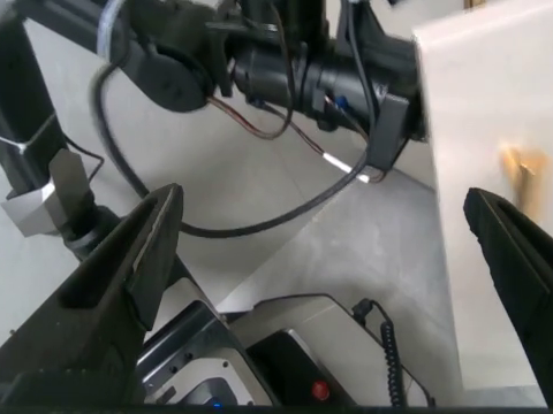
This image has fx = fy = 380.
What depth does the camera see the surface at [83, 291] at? 9.8 cm.
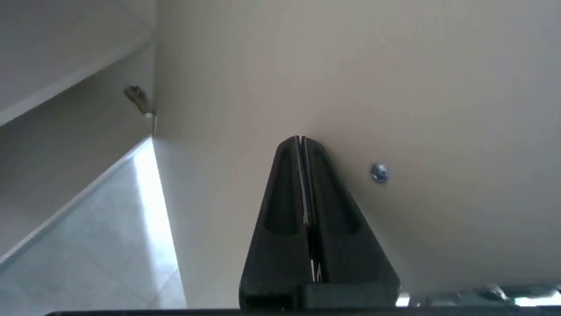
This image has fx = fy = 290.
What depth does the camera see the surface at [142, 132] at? 65.3 cm.
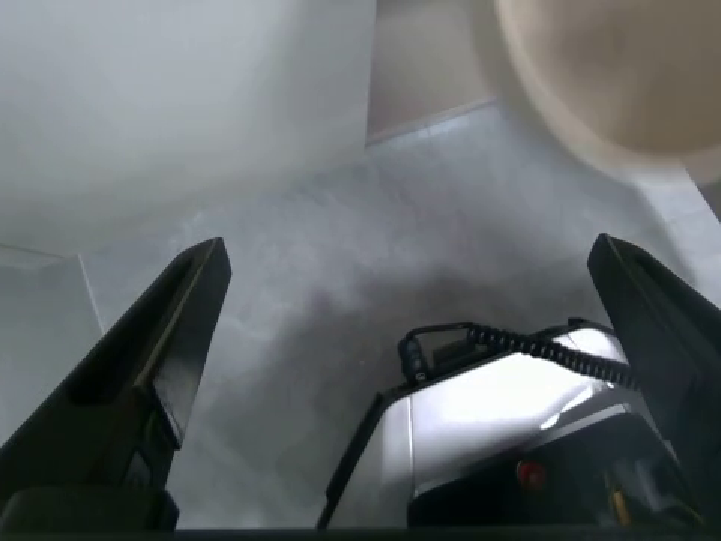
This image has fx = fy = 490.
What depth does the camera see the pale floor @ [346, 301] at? 74.1 cm.
